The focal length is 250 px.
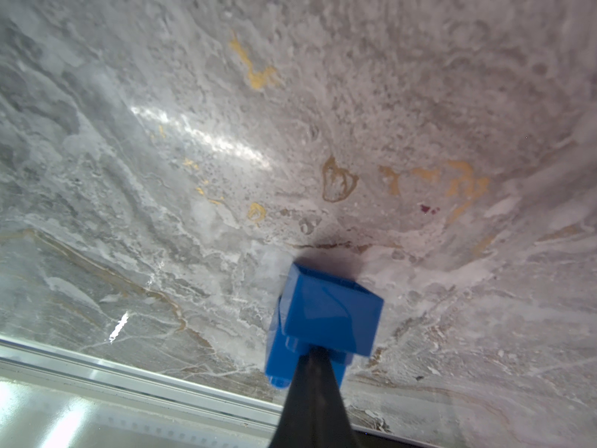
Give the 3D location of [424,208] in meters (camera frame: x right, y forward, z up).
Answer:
(0.048, 0.093, 0.006)

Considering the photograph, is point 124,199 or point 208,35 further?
point 124,199

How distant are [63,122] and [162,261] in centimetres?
6.2

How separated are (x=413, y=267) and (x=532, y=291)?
0.057m

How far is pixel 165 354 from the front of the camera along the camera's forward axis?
17.6 cm

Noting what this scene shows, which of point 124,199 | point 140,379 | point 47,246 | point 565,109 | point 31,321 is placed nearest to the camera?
point 565,109

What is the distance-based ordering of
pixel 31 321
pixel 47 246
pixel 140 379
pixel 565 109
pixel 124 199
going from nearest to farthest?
pixel 565 109
pixel 124 199
pixel 47 246
pixel 31 321
pixel 140 379

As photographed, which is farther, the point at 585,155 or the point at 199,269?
the point at 199,269

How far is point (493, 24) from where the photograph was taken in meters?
0.061

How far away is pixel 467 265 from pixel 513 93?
6.5cm

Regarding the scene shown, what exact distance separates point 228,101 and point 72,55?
46 mm

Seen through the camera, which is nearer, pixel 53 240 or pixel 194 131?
pixel 194 131

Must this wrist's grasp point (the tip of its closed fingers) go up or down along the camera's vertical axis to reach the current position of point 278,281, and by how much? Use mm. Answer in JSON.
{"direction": "up", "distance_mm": 23}

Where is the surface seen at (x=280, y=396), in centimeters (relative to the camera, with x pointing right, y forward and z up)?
(-1.3, 19.7, -12.4)

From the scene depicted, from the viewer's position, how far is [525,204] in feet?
0.288

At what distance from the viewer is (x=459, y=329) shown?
13.1 cm

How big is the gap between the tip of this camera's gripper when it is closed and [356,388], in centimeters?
10.8

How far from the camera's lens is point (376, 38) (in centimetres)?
6.6

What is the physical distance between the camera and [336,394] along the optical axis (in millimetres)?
74

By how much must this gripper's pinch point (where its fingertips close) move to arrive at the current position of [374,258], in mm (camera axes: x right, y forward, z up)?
(29, 13, 35)

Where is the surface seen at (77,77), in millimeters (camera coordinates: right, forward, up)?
(-68, 80, 42)

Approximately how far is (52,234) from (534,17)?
0.190 metres

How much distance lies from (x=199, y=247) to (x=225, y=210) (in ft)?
0.082

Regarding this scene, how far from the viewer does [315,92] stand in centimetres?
7.5

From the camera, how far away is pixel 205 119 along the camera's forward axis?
0.271 ft

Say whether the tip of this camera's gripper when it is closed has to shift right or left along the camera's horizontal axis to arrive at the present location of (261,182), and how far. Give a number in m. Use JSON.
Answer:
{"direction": "left", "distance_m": 0.019}

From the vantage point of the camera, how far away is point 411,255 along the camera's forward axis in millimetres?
106
